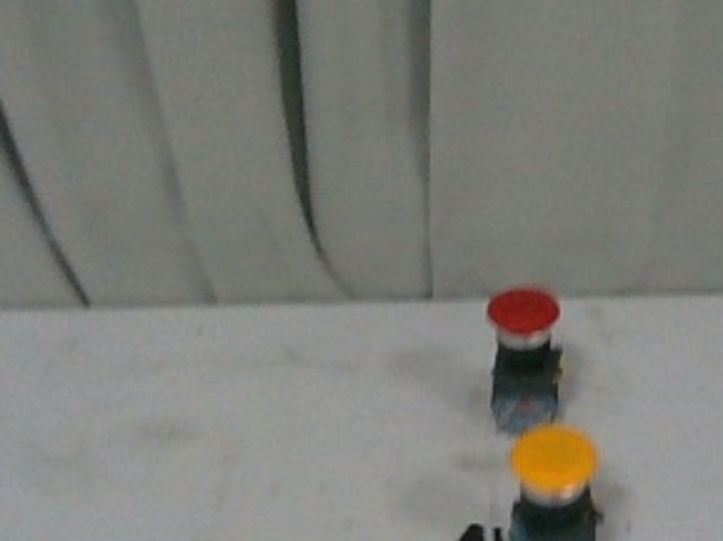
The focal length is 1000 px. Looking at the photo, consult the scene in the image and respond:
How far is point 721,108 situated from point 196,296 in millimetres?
342

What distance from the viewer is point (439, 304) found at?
65.6 centimetres

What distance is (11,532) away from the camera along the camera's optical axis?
541 mm

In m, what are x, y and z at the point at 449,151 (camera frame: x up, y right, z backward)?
(0.066, 0.050, -0.555)

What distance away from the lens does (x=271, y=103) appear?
1.794ft

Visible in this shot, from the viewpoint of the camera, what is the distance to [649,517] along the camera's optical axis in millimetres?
487

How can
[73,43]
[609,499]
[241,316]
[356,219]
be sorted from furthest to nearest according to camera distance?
[241,316]
[356,219]
[73,43]
[609,499]

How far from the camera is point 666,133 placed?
53.7cm

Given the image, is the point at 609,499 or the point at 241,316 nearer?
the point at 609,499

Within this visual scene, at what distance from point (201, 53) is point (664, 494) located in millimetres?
330

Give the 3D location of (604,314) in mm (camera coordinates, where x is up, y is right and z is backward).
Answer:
(-28, 158, -632)

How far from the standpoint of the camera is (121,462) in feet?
1.889

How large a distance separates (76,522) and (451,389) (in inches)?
8.50

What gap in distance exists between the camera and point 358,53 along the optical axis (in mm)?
530

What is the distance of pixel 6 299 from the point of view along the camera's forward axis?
0.669 meters

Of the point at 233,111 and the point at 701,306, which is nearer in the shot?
the point at 233,111

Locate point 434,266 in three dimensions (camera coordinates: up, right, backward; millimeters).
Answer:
(2, 46, -611)

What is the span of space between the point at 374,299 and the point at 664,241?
189mm

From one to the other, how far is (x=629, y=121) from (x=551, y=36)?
6.5 cm

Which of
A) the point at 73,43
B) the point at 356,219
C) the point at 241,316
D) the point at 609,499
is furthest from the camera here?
the point at 241,316

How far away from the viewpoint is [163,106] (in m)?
0.555

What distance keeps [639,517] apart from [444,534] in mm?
100

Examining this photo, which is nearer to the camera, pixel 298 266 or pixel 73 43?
pixel 73 43
